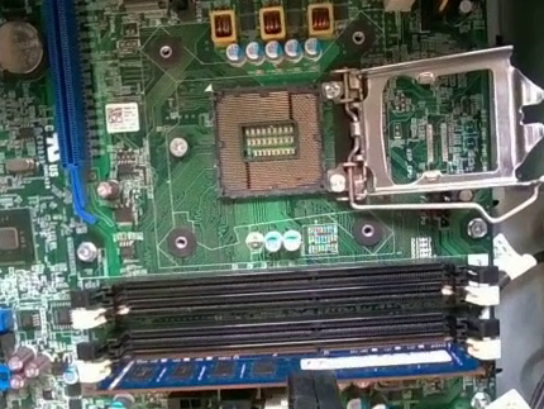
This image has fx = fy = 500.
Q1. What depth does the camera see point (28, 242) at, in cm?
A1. 20.5 cm

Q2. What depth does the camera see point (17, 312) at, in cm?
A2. 20.7 cm

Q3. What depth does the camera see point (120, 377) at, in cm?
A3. 18.1 cm

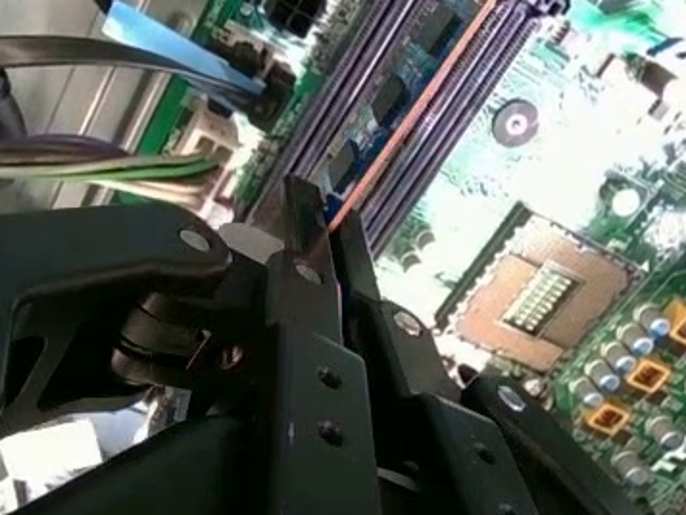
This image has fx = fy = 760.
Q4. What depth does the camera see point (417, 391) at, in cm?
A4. 10.6 cm

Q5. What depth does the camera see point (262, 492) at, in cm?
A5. 7.1 cm

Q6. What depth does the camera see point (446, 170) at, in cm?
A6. 19.8 cm

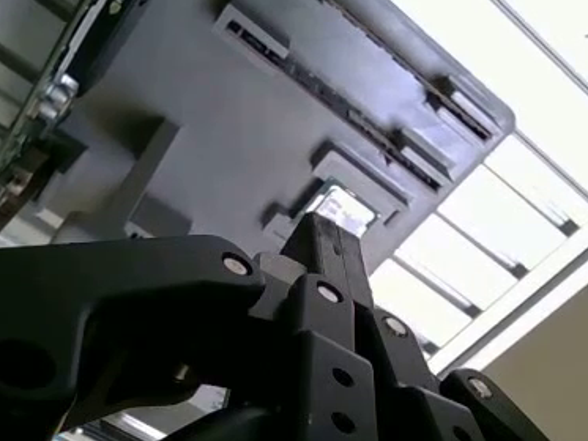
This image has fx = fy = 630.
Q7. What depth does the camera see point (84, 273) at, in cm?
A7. 9.0 cm

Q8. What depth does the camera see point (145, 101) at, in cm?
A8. 33.3 cm

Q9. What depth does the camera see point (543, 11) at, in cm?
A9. 31.8 cm

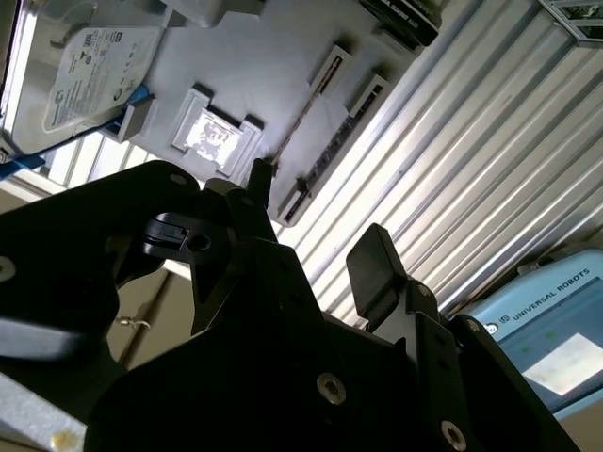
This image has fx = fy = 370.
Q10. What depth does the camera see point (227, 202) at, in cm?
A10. 10.9 cm

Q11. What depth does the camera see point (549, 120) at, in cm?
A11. 30.9 cm

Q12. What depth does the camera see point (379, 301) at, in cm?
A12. 12.4 cm

